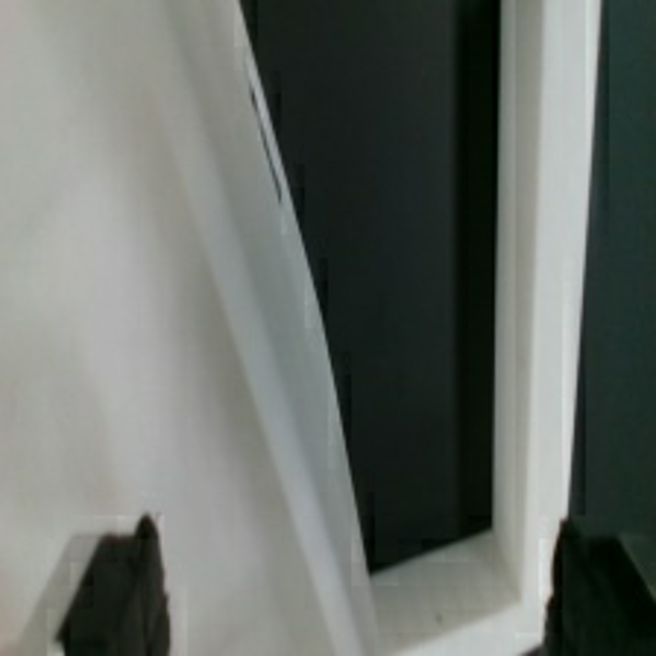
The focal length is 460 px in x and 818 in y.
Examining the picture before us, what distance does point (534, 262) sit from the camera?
182 mm

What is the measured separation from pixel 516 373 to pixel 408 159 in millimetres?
73

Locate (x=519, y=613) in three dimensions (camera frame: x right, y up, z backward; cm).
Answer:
(9.0, -7.9, -22.4)

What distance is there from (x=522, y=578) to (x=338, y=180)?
139mm

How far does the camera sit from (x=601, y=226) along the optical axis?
0.210 meters

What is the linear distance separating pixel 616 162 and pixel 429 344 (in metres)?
0.093

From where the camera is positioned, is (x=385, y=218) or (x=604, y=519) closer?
(x=385, y=218)

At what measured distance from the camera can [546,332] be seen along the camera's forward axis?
0.188 m

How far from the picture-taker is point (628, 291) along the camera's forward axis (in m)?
0.221

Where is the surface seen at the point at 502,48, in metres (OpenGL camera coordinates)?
(0.065, 0.059, -0.179)

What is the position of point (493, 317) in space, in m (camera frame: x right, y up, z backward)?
(0.073, 0.001, -0.211)

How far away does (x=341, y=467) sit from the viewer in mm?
210

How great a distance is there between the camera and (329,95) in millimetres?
176

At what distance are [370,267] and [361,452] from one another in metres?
0.052

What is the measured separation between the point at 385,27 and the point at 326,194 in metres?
0.042

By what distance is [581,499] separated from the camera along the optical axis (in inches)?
9.77

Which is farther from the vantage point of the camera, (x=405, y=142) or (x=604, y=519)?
(x=604, y=519)

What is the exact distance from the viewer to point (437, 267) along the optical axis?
201 millimetres

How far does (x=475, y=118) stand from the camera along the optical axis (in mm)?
188

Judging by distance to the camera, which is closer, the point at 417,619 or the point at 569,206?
the point at 569,206

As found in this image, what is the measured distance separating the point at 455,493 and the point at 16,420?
0.188 m
